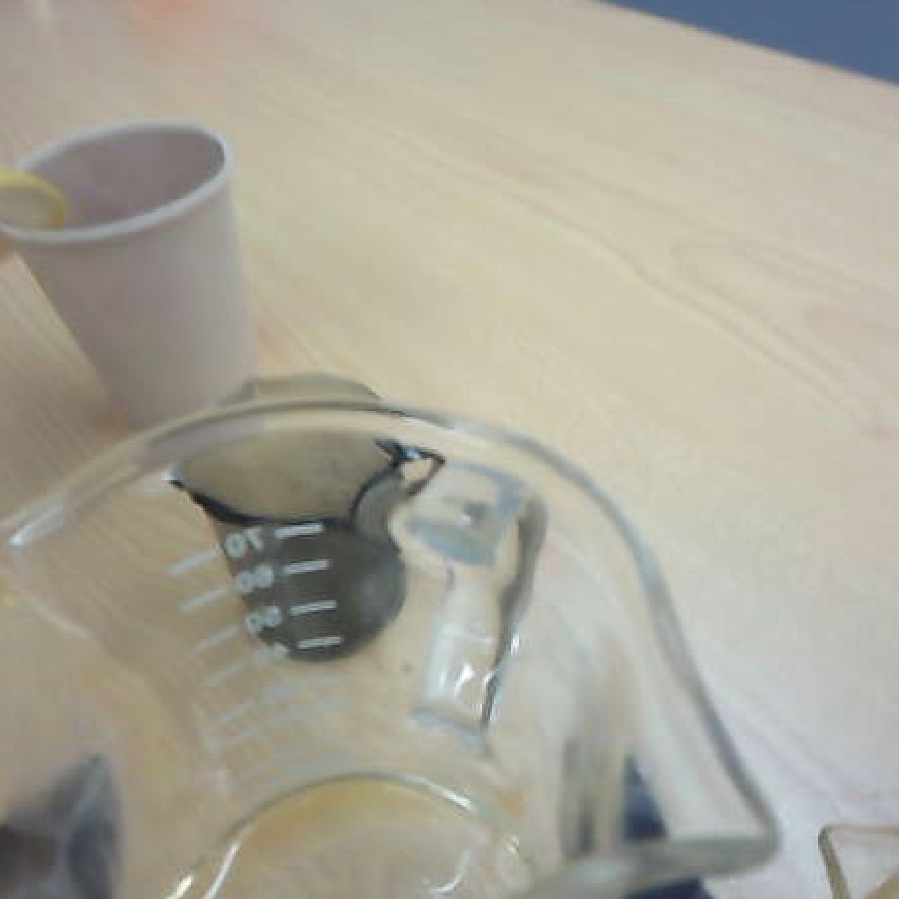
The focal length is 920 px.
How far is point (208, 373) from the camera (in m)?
0.323
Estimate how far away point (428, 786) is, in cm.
23.1
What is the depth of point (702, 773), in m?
0.228
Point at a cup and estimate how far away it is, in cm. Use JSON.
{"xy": [139, 273], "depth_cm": 28.4}
